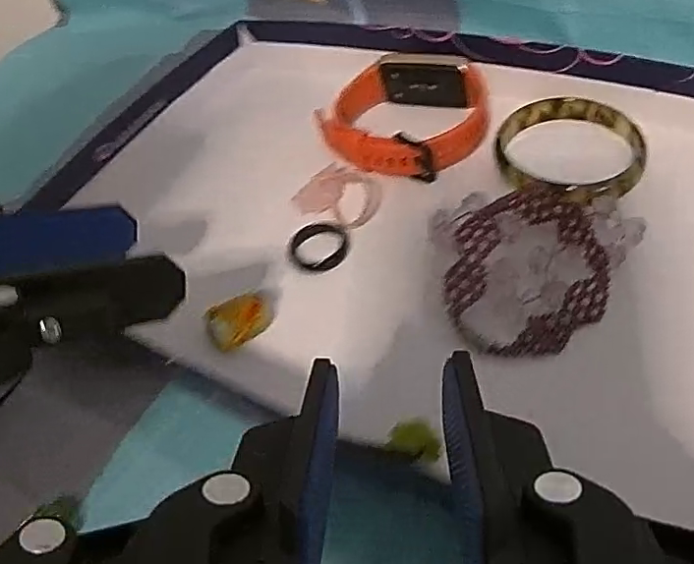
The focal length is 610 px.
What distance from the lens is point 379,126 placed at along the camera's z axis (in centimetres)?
26.2

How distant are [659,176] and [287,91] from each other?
187mm

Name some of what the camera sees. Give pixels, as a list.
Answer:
- yellow ring (242, 320)
- pale green ring (414, 438)

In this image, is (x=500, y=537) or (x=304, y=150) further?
(x=304, y=150)

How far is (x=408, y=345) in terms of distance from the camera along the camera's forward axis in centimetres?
18.8

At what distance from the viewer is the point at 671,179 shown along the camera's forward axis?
0.205m

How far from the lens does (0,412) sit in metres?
0.205

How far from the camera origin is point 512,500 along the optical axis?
8.0 centimetres

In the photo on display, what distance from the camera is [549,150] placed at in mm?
230

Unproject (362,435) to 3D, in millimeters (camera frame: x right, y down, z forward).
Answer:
(4, 45, 171)

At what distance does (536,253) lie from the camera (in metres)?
0.186

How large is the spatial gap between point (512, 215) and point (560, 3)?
164 millimetres

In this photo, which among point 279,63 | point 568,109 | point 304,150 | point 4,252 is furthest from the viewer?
point 279,63

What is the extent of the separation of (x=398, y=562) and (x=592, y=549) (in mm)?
91

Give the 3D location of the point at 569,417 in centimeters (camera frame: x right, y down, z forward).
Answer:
(6.2, 3.9, 16.0)

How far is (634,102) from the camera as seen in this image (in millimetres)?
224

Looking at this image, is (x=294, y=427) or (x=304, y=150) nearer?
(x=294, y=427)

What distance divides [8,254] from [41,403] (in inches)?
2.74
